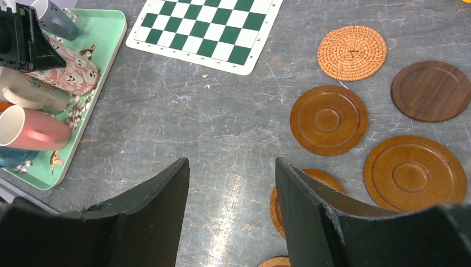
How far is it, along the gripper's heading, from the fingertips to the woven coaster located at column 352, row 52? Approximately 255 mm.
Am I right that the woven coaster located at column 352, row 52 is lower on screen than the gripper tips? No.
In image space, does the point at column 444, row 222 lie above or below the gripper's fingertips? Below.
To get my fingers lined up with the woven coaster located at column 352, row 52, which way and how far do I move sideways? Right: 186 mm.
